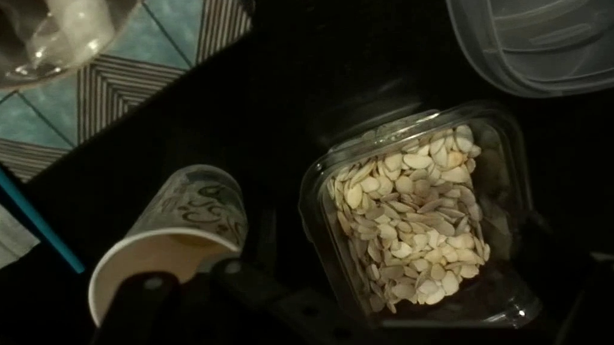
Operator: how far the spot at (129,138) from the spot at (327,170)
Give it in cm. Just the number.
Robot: 13.8
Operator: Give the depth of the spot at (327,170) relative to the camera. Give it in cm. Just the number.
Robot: 27.8
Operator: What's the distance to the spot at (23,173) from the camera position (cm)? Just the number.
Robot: 17.2
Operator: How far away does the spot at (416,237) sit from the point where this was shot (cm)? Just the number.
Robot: 33.0
